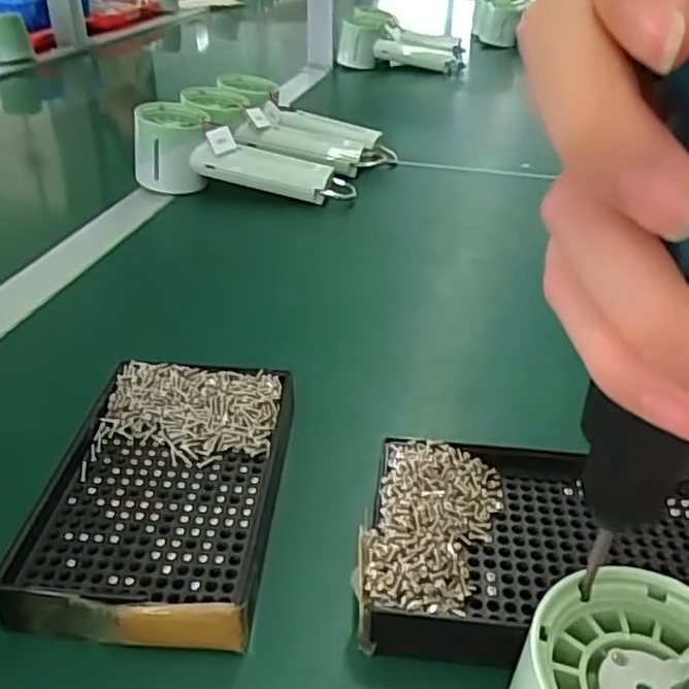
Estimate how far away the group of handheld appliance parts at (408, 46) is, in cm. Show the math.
Opposite edges: (339, 38), (461, 45)
Actual span ≈ 19.5 cm
Apparent span = sqrt((461 - 339)^2 + (45 - 38)^2) = 122 px
Focal length ≈ 670 px
Depth = focal length * actual span / apparent span = 670 * 19.5 / 122 = 107.1 cm
